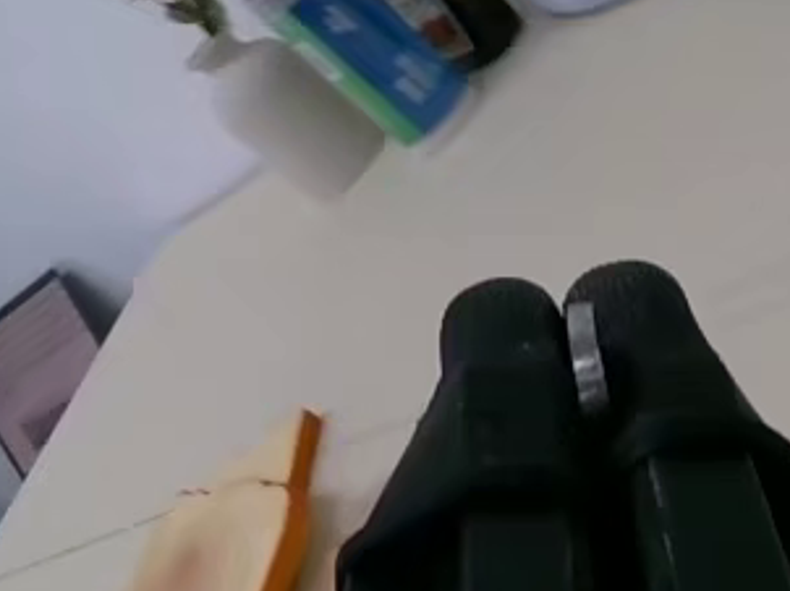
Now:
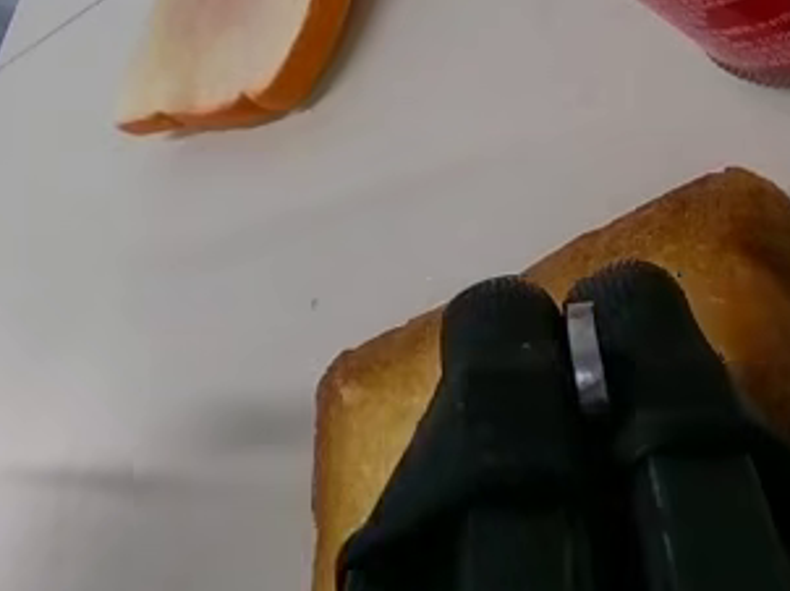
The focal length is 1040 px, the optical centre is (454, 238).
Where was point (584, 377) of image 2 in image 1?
on the gripper
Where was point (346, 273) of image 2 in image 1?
out of view
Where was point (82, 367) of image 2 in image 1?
out of view
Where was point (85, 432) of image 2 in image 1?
out of view
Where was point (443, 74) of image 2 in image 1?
out of view
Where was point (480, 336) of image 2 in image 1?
on the gripper
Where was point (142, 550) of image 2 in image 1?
out of view
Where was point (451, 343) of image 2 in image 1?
on the gripper
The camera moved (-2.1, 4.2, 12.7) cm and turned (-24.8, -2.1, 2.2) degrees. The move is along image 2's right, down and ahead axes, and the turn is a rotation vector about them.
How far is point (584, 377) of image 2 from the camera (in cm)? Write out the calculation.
Match in image 1: it moves with the camera, so can't triangulate
Estimated depth ≈ 8.1 cm
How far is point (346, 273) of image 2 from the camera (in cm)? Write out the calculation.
Match in image 1: out of view, so can't triangulate
Estimated depth ≈ 27.8 cm
